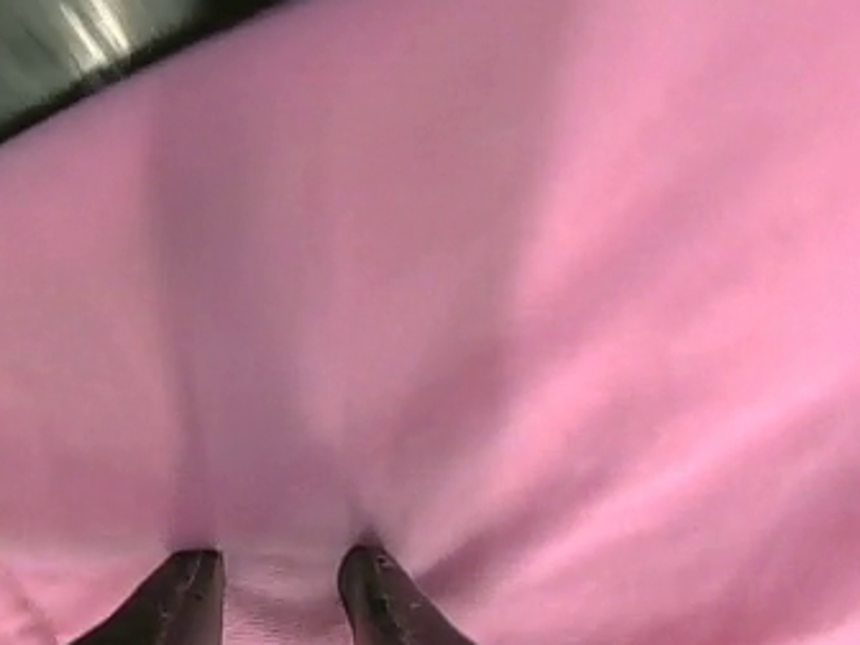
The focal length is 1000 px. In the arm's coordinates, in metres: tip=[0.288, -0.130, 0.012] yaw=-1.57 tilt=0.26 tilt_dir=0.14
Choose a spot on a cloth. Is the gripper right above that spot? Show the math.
Cloth: pixel (633, 254)
Where the gripper would land: (285, 569)
Error right in the image ≈ 0.041 m
Error up in the image ≈ 0.052 m
Image right, in the arm's axes = (cos(yaw), sin(yaw)) = (cos(-1.57), sin(-1.57)) = (0.001, -1.000)
Image up, in the arm's axes = (-sin(yaw), cos(yaw)) = (1.000, 0.001)
Move = error right × image right + error up × image up = 0.041 × (0.001, -1.000) + 0.052 × (1.000, 0.001) = (0.052, -0.041) m
New position = tip + move = (0.288, -0.130) + (0.052, -0.041) = (0.340, -0.171) m
Distance to move = √(0.052² + (-0.041)²) = 0.066 m
Lined up (within 0.02 m)? 0.066 ≥ 0.02, so no
